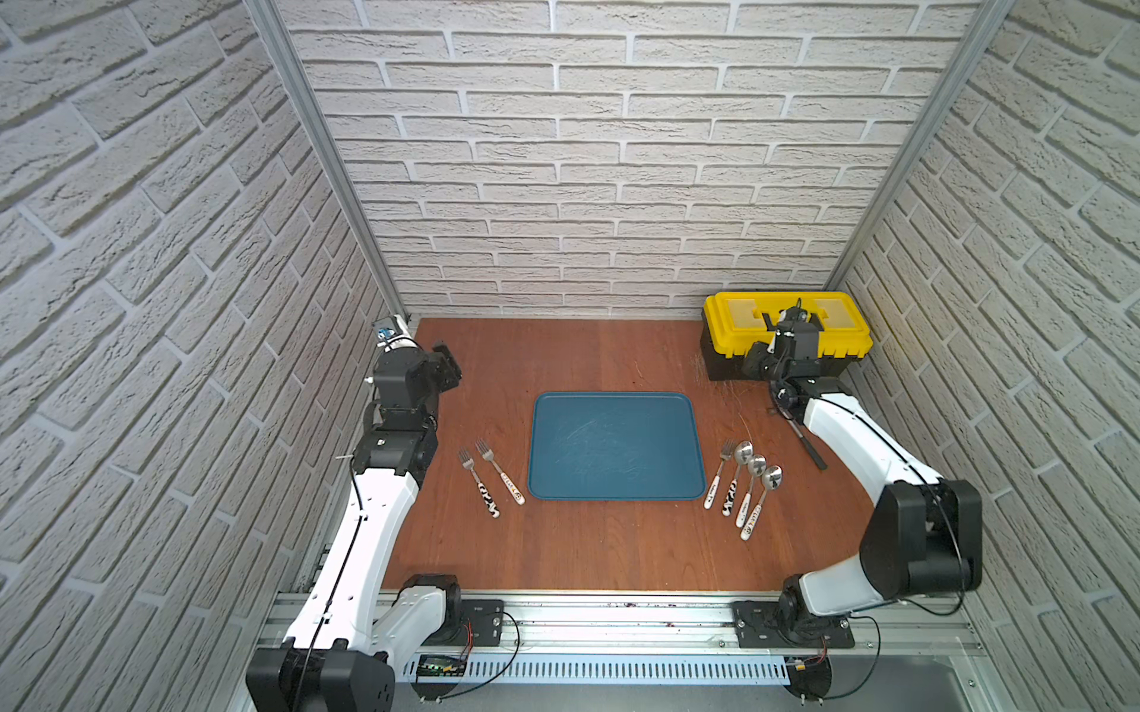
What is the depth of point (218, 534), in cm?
64.9
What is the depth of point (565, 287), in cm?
118.2
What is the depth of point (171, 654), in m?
0.58
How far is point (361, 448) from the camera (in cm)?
51.9
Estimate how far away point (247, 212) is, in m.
0.69
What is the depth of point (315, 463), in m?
0.88
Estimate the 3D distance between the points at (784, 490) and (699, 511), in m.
0.20
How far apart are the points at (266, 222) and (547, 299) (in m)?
0.65
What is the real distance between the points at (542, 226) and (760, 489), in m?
0.78
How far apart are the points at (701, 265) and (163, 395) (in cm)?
106.7
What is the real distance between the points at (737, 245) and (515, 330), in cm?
62.8
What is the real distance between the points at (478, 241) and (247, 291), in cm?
50.7
